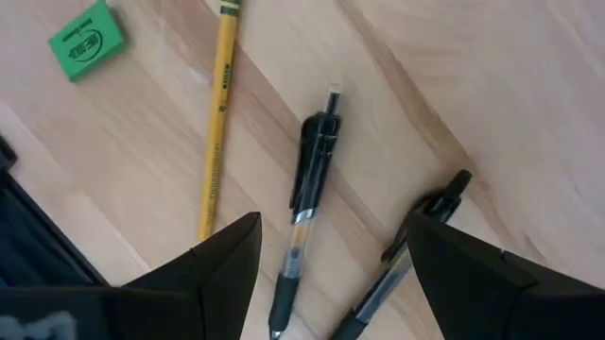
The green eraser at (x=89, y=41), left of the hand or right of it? The green eraser at (x=89, y=41)? left.
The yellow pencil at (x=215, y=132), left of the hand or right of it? The yellow pencil at (x=215, y=132)? left.
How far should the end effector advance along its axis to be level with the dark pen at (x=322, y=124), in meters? About 0.030 meters.
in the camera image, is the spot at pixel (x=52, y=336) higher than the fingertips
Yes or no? No.
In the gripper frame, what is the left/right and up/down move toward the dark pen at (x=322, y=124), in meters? Aligning the claw with the dark pen at (x=322, y=124) in the gripper's frame takes 0.003 meters left and 0.029 meters up.
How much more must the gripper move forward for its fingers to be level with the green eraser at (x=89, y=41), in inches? Around 2.5 inches to go.
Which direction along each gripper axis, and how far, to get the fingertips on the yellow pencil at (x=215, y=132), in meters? It's 0.053 meters left, 0.022 meters up and 0.047 meters forward.
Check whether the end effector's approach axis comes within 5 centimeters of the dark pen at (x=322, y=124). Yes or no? yes
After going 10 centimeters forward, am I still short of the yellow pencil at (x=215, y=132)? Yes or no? no
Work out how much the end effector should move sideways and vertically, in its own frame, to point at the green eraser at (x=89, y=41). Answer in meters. The sideways and vertical offset from the gripper's axis to the green eraser at (x=89, y=41) is 0.114 meters left and 0.063 meters up.
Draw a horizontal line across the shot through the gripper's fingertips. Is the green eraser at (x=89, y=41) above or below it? In the shot, the green eraser at (x=89, y=41) is above the gripper's fingertips.
